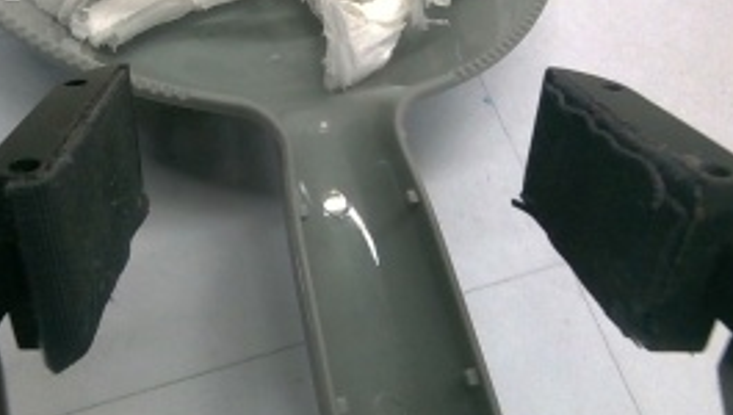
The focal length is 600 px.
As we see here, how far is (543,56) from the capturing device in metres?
0.191

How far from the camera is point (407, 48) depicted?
163 millimetres

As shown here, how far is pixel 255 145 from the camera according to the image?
152 mm

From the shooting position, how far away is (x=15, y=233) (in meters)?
0.067

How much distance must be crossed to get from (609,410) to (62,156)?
0.139 meters

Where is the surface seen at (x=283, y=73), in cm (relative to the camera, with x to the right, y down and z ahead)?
(-2.3, -3.6, 15.7)

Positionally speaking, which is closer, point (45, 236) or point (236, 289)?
point (45, 236)

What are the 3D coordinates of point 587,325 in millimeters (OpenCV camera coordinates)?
(55, 29, 162)

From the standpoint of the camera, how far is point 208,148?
148 millimetres

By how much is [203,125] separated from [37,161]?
0.083 m

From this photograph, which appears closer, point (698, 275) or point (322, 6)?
point (698, 275)

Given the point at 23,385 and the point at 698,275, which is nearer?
the point at 698,275

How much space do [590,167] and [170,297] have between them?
9.1cm

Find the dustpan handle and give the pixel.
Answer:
(377, 289)

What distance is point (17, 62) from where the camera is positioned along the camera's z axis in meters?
0.140

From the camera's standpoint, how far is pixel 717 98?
0.673ft

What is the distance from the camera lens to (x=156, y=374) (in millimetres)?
126

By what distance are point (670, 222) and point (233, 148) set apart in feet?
0.335
